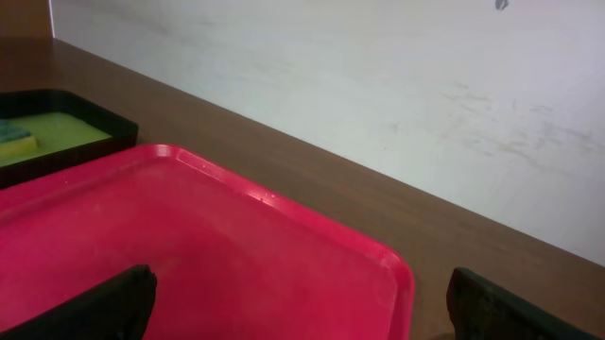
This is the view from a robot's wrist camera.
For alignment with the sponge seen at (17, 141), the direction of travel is left.
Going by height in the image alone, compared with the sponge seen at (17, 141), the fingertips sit lower.
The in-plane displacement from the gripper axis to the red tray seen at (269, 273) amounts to 3.2 centimeters to the left and 16.1 centimeters down.
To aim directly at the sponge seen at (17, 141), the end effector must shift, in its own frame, down.
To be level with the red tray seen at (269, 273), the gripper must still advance 17.4 centimeters.
